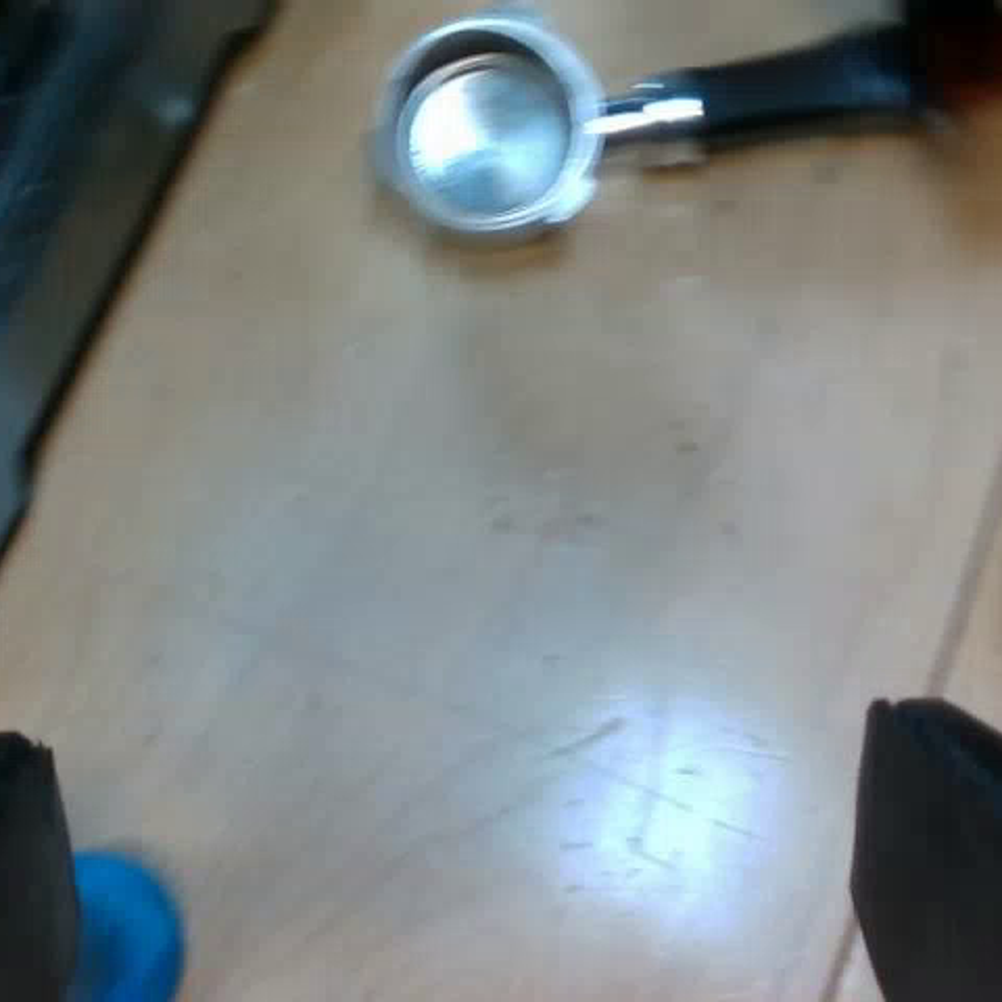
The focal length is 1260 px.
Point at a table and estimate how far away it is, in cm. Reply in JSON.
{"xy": [577, 627], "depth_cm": 34.1}
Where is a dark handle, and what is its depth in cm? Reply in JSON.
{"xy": [785, 88], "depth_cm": 36.9}
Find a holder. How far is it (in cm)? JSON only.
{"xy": [483, 142], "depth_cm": 38.8}
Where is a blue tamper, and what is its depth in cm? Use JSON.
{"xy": [128, 936], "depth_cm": 30.8}
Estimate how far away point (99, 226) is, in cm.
35.5
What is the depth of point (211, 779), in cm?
33.7
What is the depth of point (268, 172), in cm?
39.2
